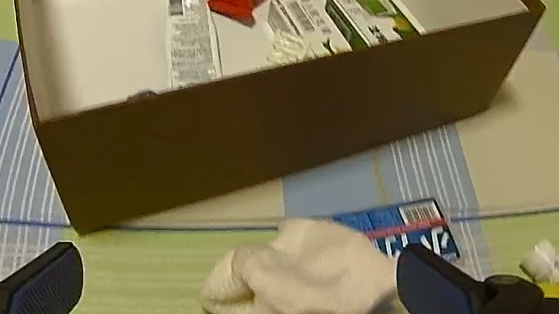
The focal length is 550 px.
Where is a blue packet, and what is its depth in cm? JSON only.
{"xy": [403, 229], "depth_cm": 32.8}
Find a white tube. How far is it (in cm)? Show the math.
Location: (191, 27)
Opposite edges: (167, 26), (213, 24)
Size in the image = sqrt((213 - 167)^2 + (26 - 24)^2) = 46 px
Physical size ≈ 3.7 cm
Distance from the camera = focal length * physical size / size in the image = 550 * 3.7 / 46 = 44.2 cm
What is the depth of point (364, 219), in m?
0.332
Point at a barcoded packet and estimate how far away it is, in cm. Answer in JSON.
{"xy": [300, 17], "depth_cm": 44.0}
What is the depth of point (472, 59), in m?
0.350
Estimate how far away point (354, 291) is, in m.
0.271
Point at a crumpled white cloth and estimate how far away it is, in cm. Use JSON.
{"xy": [300, 298], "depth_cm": 26.3}
